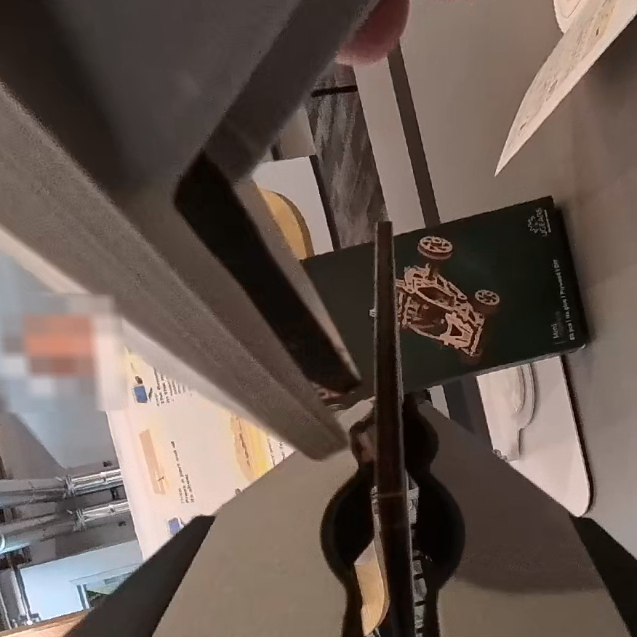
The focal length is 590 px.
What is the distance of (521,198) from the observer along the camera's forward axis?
16.90 inches

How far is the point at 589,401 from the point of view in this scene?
363 mm

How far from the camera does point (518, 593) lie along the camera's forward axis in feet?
0.231

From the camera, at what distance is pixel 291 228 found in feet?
1.443

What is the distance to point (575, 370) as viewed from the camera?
378mm

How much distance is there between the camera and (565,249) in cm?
36.4
